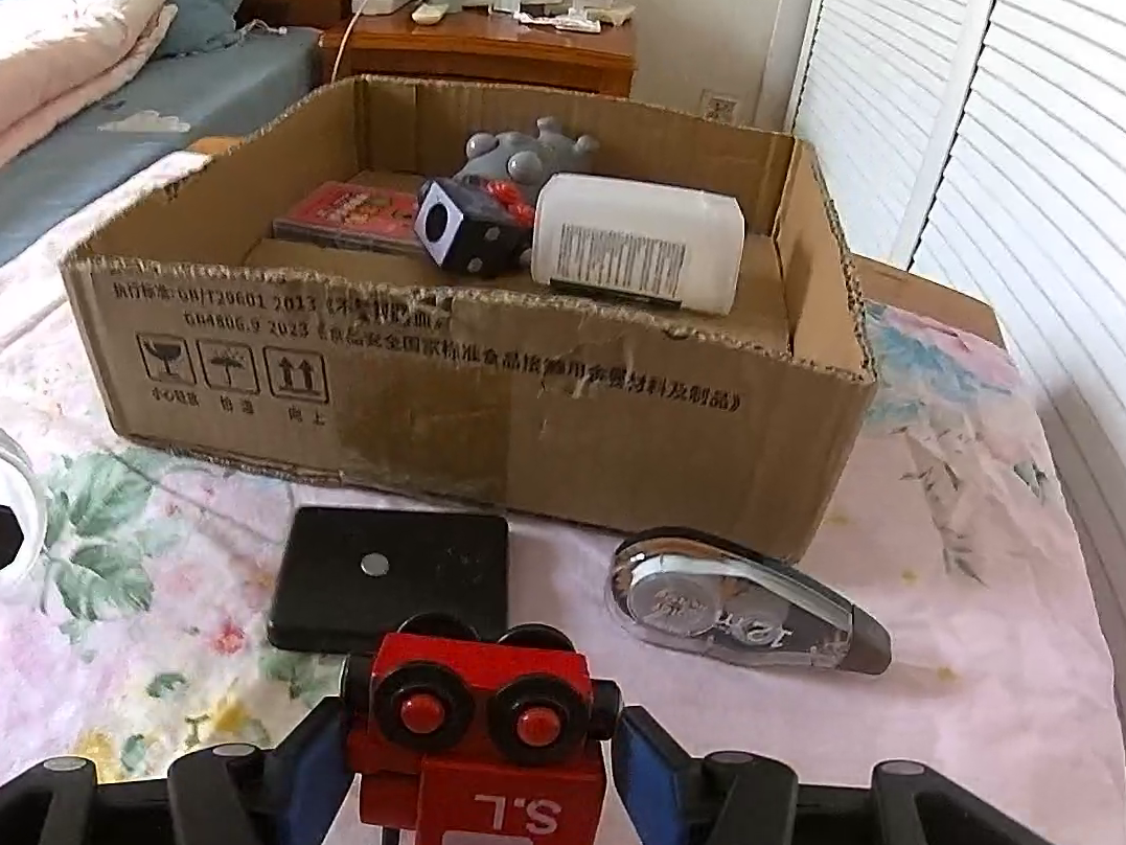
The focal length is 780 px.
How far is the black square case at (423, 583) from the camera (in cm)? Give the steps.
True span: about 6.7 cm
Endpoints: (277, 578), (507, 586)
Span in the image = sqrt((507 - 277)^2 + (586 - 578)^2) = 230 px
Depth = focal length * true span / span in the image = 780 * 6.7 / 230 = 22.7 cm
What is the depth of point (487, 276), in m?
0.32
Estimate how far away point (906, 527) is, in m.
0.26
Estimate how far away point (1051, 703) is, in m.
0.20
